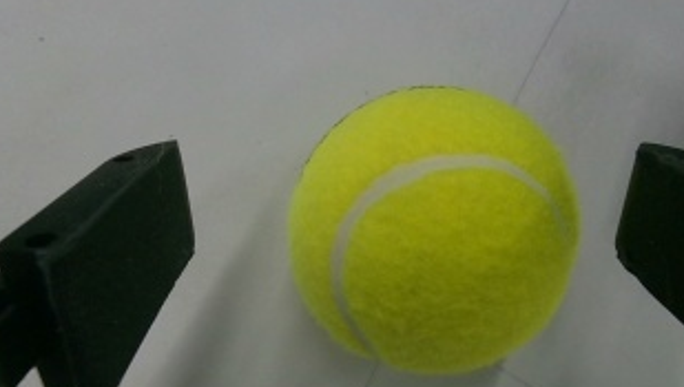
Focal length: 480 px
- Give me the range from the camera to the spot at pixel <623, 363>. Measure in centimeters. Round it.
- Its depth is about 14 cm.
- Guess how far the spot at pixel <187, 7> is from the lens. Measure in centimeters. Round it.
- Estimated at 17 cm.
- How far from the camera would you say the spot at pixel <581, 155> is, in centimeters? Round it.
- Roughly 17 cm from the viewpoint.
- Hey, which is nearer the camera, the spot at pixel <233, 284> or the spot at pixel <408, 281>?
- Closer: the spot at pixel <408, 281>
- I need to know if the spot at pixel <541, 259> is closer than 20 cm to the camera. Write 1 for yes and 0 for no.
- 1
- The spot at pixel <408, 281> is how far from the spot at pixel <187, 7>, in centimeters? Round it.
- About 13 cm, straight-line.
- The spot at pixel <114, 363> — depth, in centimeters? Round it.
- That's 7 cm.
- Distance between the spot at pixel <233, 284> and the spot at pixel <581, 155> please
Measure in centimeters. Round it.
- That's roughly 13 cm.
